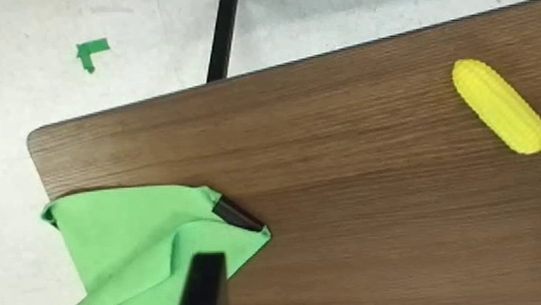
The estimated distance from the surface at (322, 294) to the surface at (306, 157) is 140 mm.
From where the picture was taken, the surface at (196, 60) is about 1392 mm away.
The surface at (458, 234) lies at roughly 635 mm from the camera.
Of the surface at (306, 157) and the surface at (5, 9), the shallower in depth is the surface at (306, 157).
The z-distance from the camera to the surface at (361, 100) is 627 mm.
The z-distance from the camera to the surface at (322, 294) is 701 mm.
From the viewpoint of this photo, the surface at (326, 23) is 1290 mm away.
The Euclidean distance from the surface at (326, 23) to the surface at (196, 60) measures 260 mm.
